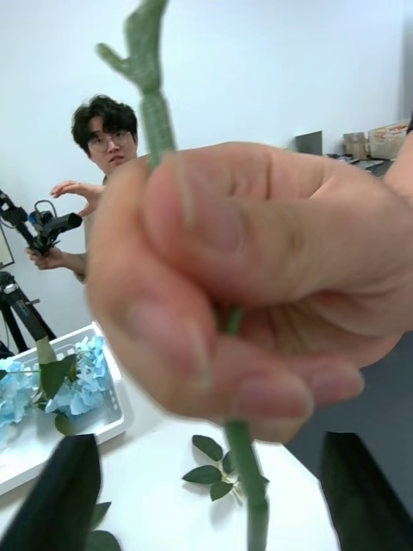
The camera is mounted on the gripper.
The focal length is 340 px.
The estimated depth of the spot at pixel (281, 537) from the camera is 0.42 metres.
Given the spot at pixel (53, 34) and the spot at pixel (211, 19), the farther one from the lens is the spot at pixel (211, 19).
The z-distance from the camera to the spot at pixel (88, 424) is 0.65 metres.
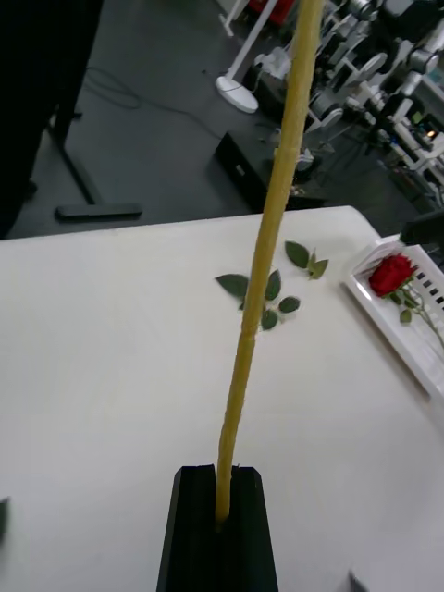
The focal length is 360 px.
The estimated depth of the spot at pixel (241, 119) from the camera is 3.19 metres.
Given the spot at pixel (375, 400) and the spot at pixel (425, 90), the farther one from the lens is the spot at pixel (425, 90).
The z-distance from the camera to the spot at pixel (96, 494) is 0.34 metres.
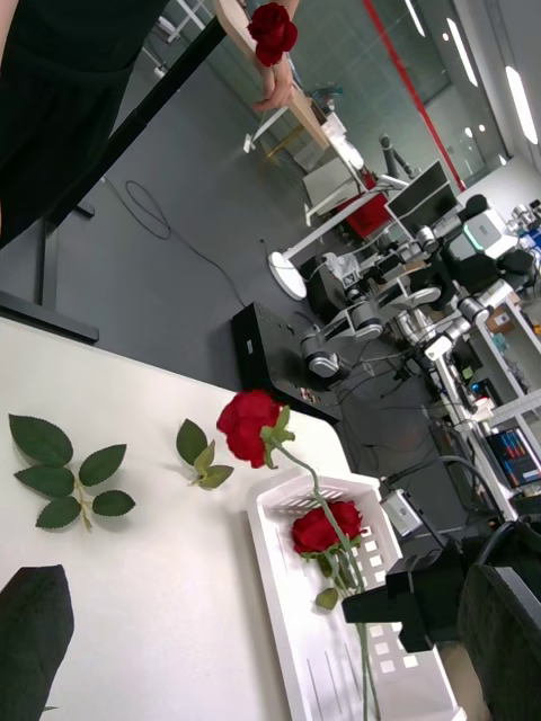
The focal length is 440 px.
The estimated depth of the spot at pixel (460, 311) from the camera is 2.04 metres.
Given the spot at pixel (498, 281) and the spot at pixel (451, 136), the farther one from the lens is the spot at pixel (451, 136).
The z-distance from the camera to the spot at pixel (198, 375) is 2.10 metres.
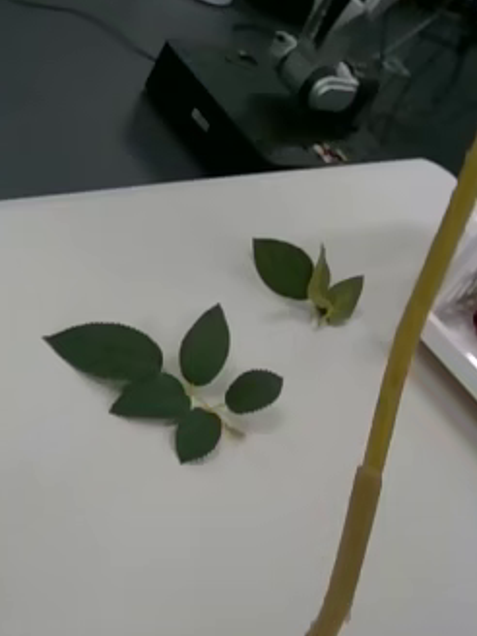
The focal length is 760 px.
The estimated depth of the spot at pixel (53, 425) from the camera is 0.43 metres.
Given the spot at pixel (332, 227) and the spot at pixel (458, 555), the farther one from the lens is the spot at pixel (332, 227).
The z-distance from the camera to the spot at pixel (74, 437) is 0.44 metres.
